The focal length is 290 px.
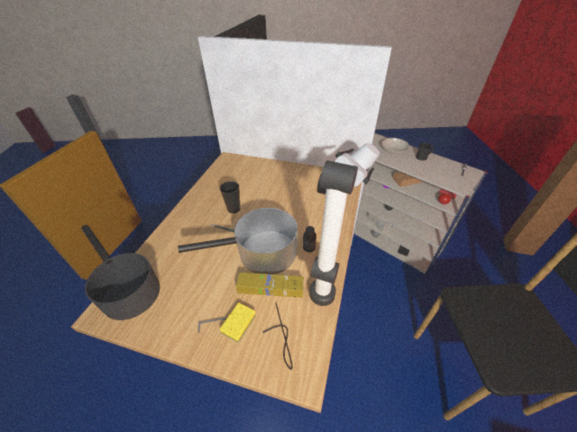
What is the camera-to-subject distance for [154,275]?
0.857 meters

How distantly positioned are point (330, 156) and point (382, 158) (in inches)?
21.89

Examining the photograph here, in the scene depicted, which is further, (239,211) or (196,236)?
(239,211)

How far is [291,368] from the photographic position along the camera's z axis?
0.711 meters

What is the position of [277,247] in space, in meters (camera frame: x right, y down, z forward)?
(-0.039, 0.111, 0.995)

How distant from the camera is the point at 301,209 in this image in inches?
45.06

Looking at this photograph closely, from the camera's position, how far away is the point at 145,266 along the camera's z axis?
0.901 metres

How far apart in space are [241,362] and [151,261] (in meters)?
0.471

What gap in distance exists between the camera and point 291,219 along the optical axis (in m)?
0.952

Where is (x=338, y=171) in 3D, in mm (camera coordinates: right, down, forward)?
(99, -88, 568)

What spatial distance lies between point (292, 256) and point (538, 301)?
1162 millimetres

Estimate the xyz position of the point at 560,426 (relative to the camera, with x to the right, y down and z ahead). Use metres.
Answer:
(1.241, 0.961, 1.310)

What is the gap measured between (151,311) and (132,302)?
7.1cm

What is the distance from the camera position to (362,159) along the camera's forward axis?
3.182ft

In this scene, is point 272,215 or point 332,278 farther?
point 272,215

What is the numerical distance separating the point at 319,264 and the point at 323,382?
28.2 centimetres

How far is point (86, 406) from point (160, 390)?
1.134ft

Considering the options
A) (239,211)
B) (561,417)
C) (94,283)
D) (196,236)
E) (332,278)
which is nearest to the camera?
(332,278)

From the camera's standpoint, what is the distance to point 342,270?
0.927 m

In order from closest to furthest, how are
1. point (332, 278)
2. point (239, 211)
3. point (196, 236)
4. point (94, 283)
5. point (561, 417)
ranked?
point (332, 278)
point (94, 283)
point (196, 236)
point (239, 211)
point (561, 417)

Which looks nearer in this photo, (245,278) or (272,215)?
(245,278)

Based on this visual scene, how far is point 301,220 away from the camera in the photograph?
3.608ft

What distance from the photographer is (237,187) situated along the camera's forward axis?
1.100 m
